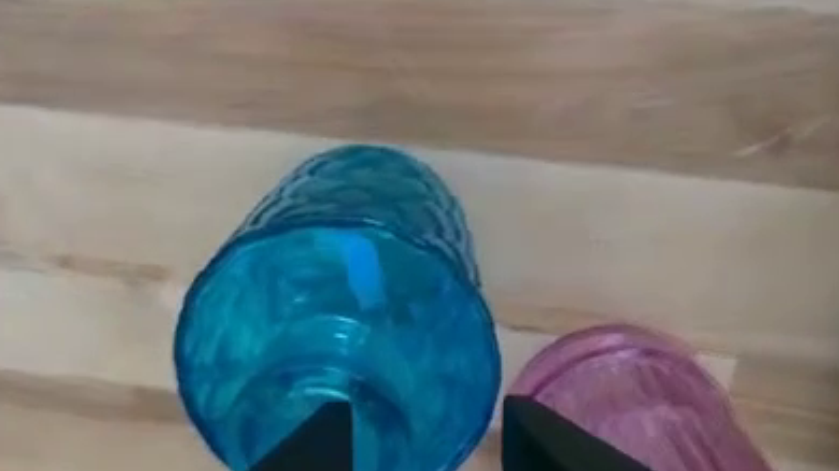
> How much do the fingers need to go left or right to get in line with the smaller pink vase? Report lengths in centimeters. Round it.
Best guess: 6 centimetres right.
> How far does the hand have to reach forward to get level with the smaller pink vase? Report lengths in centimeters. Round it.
9 centimetres or so.
